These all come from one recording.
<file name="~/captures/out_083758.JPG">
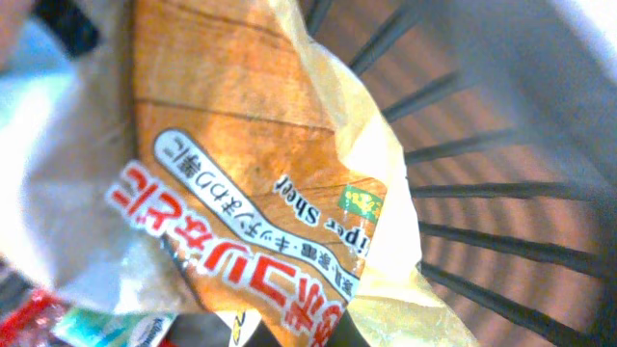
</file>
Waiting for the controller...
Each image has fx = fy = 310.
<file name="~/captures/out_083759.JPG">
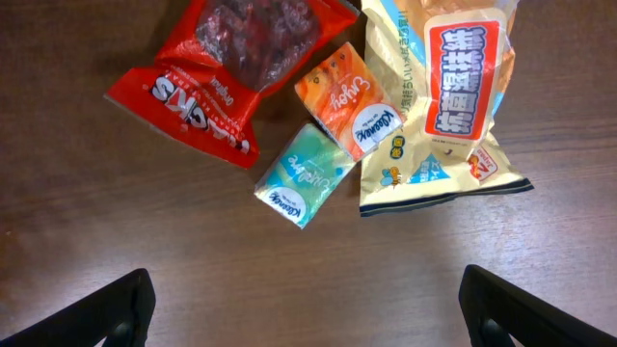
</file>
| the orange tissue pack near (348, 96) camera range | 22.5 cm |
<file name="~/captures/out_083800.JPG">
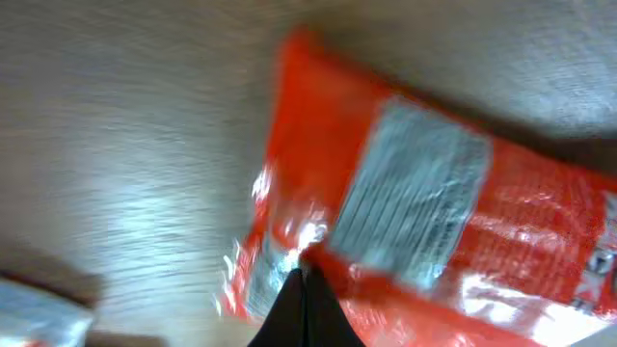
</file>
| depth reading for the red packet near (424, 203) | 10.0 cm |
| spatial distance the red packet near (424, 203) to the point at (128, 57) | 10.2 cm |
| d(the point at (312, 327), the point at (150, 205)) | 9.3 cm |
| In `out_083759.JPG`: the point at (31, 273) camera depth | 28.8 cm |
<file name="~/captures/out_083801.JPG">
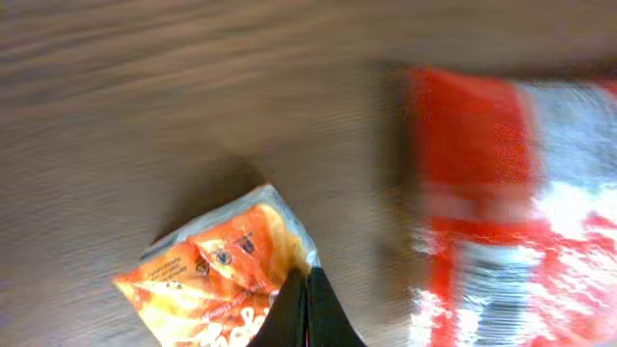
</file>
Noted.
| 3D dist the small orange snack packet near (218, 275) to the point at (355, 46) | 9.4 cm |
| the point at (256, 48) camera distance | 11.2 cm |
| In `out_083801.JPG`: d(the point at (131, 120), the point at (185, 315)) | 6.8 cm |
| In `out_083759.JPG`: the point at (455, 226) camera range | 30.3 cm |
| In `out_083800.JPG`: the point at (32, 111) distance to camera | 10.5 cm |
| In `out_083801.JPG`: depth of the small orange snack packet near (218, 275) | 9.8 cm |
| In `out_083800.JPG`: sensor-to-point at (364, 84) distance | 9.3 cm |
